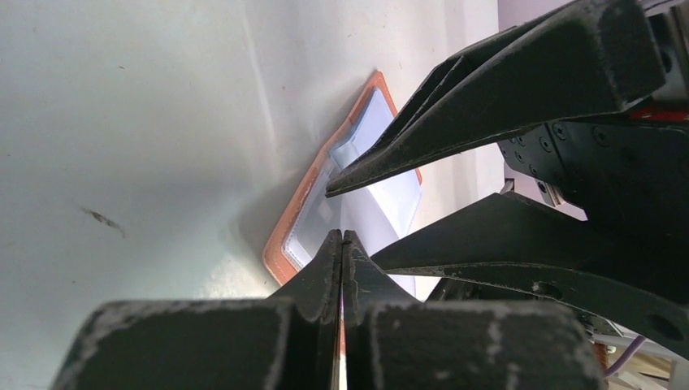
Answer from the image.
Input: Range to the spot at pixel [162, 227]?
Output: 12.1 centimetres, roughly.
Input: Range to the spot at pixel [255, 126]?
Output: 15.5 centimetres, roughly.
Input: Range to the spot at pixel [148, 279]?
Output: 11.8 centimetres, roughly.
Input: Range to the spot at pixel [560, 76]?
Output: 7.3 centimetres, roughly.
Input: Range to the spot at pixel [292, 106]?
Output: 17.3 centimetres, roughly.
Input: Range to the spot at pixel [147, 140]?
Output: 11.7 centimetres, roughly.
